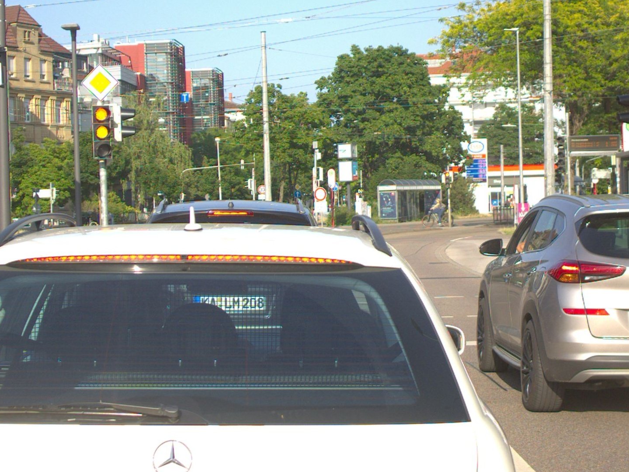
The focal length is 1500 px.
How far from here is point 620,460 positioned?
30.7ft

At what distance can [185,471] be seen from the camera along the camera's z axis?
10.7ft

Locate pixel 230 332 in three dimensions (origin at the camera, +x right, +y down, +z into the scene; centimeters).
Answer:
(-20, 23, 351)

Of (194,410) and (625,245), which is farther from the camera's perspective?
(625,245)

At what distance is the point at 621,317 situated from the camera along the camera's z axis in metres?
10.8

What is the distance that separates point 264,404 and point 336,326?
0.85 feet

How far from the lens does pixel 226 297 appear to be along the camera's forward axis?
3.65 metres

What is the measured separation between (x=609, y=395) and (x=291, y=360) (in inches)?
321

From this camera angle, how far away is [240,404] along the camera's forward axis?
11.9 feet

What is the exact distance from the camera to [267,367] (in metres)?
3.41

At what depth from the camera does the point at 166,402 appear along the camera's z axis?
3337mm

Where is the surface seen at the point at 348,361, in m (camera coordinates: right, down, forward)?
(0.08, 0.29, 3.51)

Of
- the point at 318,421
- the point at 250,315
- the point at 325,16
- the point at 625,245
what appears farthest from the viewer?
the point at 325,16

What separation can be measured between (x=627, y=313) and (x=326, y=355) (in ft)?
25.5

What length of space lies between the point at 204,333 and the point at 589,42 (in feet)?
216

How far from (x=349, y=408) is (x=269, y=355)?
0.77 feet

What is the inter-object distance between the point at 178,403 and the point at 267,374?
22cm

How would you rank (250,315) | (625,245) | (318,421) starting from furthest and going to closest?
(625,245) → (250,315) → (318,421)

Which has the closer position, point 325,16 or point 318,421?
point 318,421

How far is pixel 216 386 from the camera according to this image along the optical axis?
353cm

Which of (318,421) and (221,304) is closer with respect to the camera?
(318,421)

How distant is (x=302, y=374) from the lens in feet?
11.5

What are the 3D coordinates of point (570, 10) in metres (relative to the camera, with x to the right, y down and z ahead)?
(11.67, -10.23, 68.63)
